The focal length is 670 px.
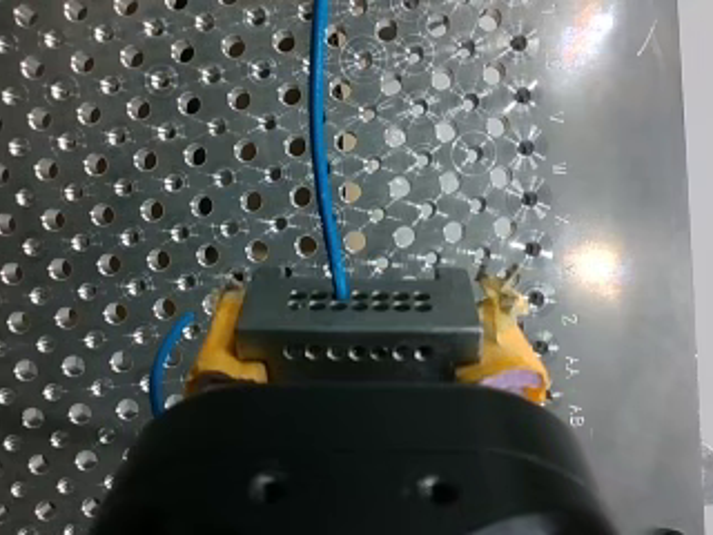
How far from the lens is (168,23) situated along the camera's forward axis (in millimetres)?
263

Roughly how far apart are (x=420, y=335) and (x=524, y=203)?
16.5cm

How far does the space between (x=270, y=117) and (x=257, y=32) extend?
0.033 m

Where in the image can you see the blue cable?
(317, 134)

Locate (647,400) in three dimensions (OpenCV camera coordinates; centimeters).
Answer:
(11.8, 5.4, 27.2)

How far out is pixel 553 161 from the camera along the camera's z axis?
0.869ft

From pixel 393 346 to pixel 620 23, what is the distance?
204 millimetres

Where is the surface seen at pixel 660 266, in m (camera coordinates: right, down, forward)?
(0.121, 0.000, 0.267)

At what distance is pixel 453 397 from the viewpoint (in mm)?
84

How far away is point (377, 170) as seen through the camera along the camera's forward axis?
266 mm

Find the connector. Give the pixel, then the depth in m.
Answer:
(353, 322), 0.118 m

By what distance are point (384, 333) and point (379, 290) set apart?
0.013 metres

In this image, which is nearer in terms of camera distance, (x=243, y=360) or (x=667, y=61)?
(x=243, y=360)

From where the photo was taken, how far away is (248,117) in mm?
265

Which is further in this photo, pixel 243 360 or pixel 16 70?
pixel 16 70

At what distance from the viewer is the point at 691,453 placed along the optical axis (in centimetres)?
27.3

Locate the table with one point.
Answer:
[607, 168]

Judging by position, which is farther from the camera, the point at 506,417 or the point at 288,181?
the point at 288,181

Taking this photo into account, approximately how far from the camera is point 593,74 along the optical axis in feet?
0.860

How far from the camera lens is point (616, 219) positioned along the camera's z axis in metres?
0.266
